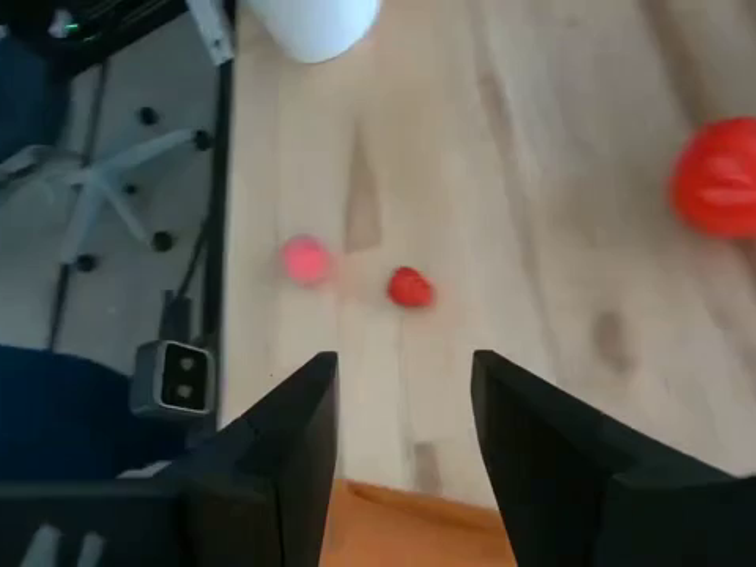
Q: In the picture, is the orange cloth at x=391, y=528 further left or further right than the red tomato-like ball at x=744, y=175?
A: left
Q: In the image, to move the red tomato-like ball to the orange cloth at x=391, y=528, is the direction down or up?
A: down
Q: Determine whether a 6 cm forward translation of the gripper moves the fingertips beyond the point level with the orange cloth at x=391, y=528. Answer yes or no.
A: No.
